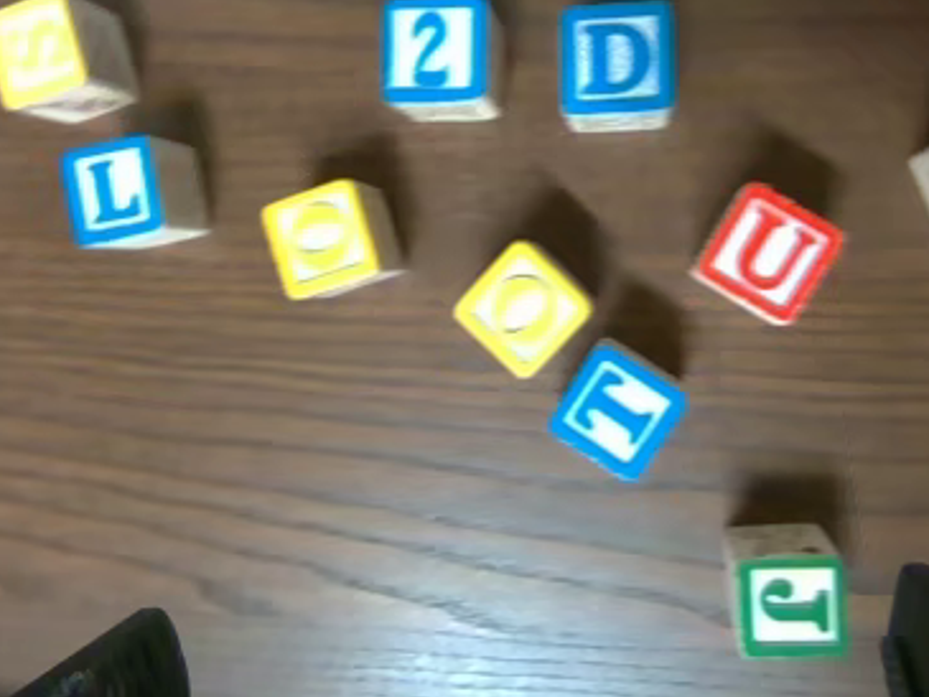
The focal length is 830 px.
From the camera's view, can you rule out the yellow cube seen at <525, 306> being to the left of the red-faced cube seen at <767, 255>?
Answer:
no
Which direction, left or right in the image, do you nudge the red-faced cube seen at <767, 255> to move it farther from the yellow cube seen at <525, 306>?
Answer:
right
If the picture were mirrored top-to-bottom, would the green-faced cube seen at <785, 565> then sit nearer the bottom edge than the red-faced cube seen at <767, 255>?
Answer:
no
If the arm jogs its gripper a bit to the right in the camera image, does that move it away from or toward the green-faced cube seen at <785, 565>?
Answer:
toward
